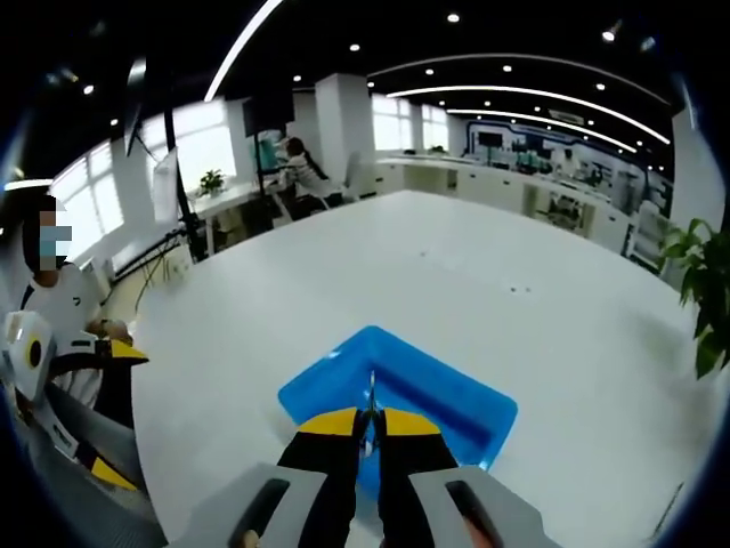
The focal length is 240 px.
Kindly provide the distance between the point at <430, 410> and the point at <323, 372>. I need it in millimeters.

roughly 109 mm

Out of the point at <251, 125> and the point at <447, 187>, which is closer in?

the point at <251, 125>

closest to cam between the point at <209, 317> and the point at <323, 372>?

the point at <323, 372>

